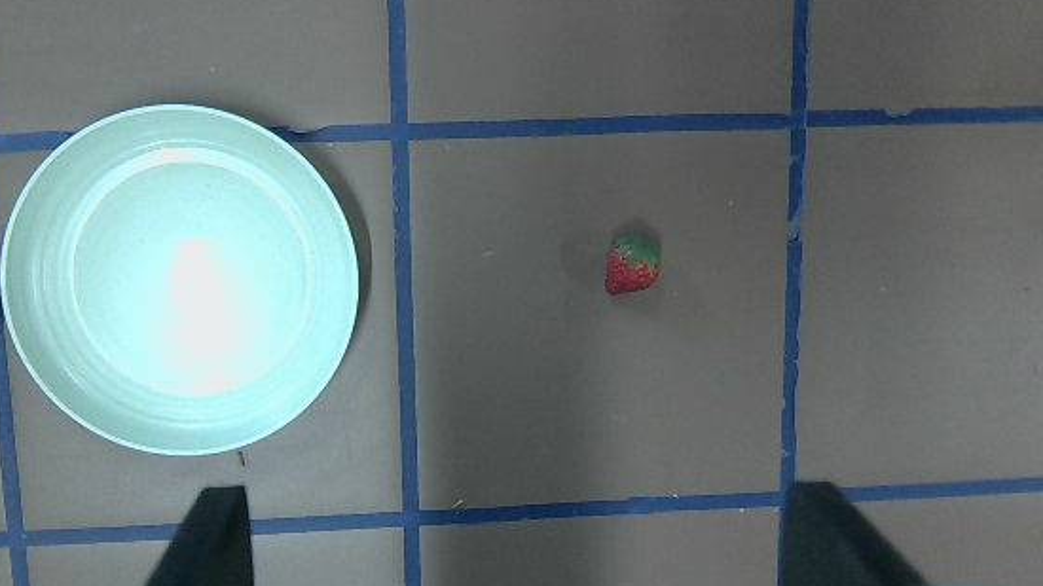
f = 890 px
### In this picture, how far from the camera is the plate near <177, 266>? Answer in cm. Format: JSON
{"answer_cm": 51.0}

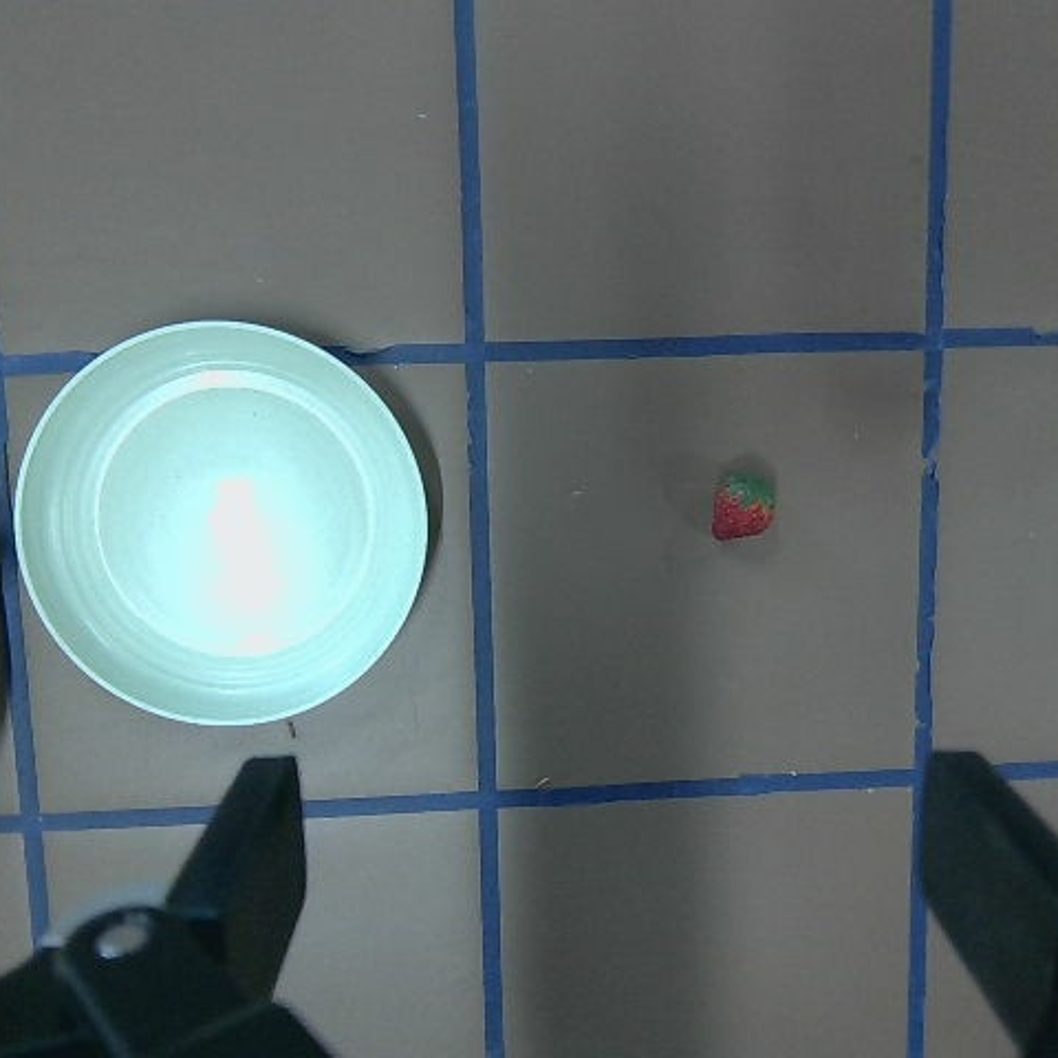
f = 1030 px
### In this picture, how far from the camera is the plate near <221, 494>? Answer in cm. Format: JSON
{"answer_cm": 51.4}

